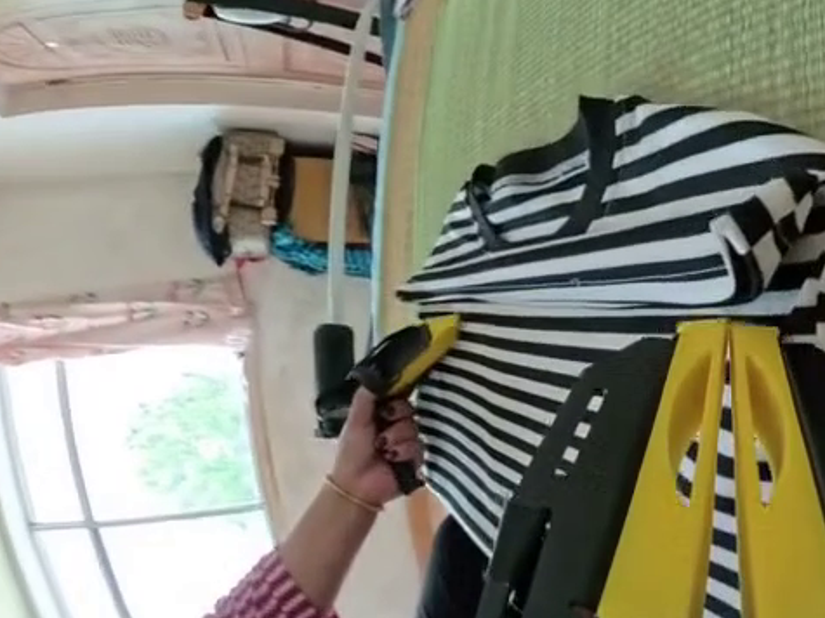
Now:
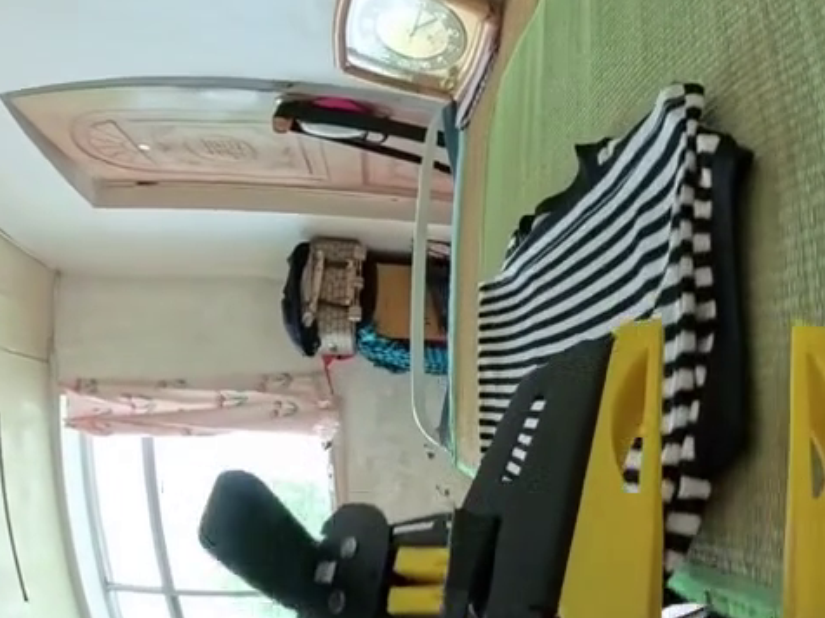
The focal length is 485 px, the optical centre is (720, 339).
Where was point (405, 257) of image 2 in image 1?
[325, 151]
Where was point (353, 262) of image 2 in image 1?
[269, 158]
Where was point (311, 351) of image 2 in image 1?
[222, 258]
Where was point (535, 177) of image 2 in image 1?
[501, 118]
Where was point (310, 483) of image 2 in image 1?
[223, 397]
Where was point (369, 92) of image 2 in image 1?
out of view
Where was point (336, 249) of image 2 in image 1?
[251, 142]
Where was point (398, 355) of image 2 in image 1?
[315, 257]
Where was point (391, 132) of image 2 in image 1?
[318, 17]
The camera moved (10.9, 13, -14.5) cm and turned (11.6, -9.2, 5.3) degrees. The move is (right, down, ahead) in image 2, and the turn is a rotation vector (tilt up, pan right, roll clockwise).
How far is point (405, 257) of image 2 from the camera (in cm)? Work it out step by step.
In image 1: (325, 151)
Lens distortion: too large to triangulate
Depth by eye ~ 278.8 cm
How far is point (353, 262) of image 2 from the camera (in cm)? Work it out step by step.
In image 1: (269, 158)
Lens distortion: too large to triangulate
Depth by eye ~ 245.8 cm
